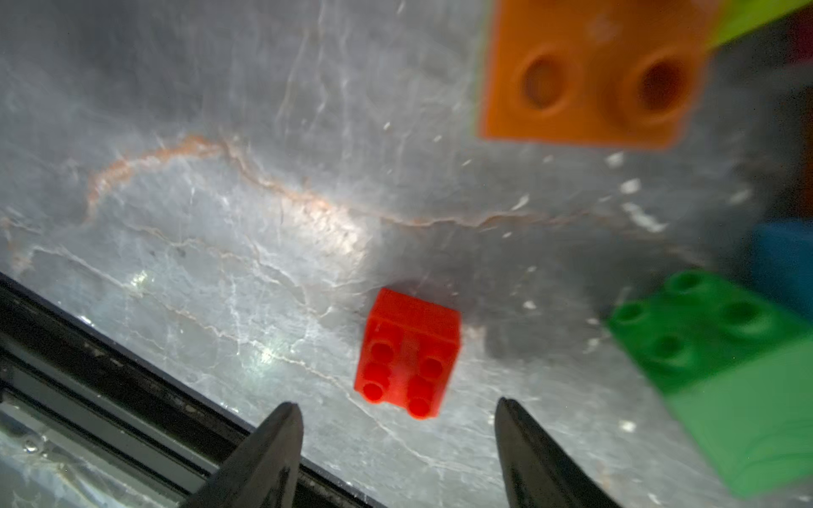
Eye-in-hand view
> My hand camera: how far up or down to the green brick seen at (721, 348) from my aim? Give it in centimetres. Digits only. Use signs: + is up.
3.9
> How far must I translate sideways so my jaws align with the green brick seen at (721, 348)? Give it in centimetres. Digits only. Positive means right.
7.6
